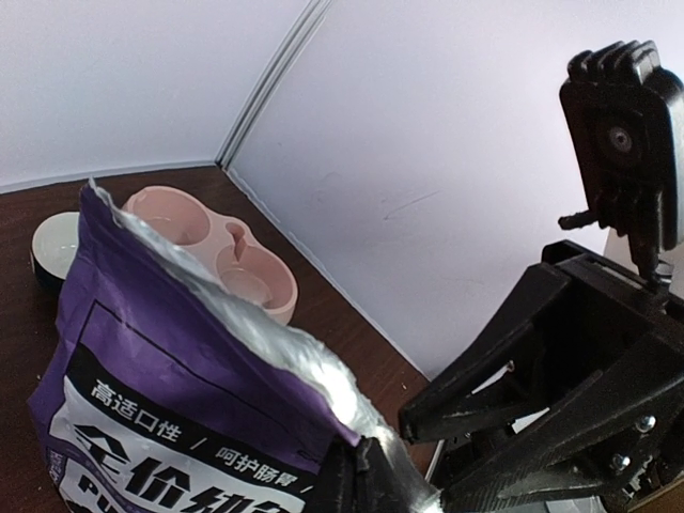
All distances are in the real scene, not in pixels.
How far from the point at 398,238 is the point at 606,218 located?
22.75 inches

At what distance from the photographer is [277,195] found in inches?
29.81

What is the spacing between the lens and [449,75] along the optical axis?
0.554m

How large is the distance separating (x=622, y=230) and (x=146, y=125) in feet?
2.214

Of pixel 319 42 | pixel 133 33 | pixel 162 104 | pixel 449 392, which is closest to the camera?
pixel 449 392

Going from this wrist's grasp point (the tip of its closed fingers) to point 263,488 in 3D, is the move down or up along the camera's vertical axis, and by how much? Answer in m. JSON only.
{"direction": "down", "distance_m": 0.024}

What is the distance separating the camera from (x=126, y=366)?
3.33 inches

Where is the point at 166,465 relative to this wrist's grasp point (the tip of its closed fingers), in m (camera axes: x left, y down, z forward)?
(0.061, 0.011, 0.001)

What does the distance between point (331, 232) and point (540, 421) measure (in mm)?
662

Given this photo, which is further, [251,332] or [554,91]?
[554,91]

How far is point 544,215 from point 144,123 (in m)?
0.716

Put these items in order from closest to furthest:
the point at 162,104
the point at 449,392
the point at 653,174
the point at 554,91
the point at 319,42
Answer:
the point at 653,174, the point at 449,392, the point at 554,91, the point at 162,104, the point at 319,42

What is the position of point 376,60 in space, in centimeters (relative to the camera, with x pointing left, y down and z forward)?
(-4.8, -38.9, 59.7)

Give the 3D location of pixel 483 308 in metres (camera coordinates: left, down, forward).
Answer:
(-0.248, 0.075, 0.639)

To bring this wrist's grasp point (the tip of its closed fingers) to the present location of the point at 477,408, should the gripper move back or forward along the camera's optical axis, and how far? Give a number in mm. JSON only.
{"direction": "forward", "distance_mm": 25}

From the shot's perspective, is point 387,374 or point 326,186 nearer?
point 387,374

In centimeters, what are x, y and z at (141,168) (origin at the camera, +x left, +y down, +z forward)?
(39.7, -18.9, 58.6)

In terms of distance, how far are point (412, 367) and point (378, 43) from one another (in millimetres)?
616

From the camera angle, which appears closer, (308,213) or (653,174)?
(653,174)

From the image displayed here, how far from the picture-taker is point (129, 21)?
14.10 inches

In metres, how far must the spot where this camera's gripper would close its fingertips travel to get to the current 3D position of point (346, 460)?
0.016

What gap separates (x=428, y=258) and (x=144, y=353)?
61.0cm

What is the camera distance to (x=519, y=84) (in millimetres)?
511

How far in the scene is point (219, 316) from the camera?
8.2cm

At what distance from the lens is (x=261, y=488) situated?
10.7cm

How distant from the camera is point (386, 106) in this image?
24.27 inches

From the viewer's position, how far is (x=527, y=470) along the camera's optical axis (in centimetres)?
7.6
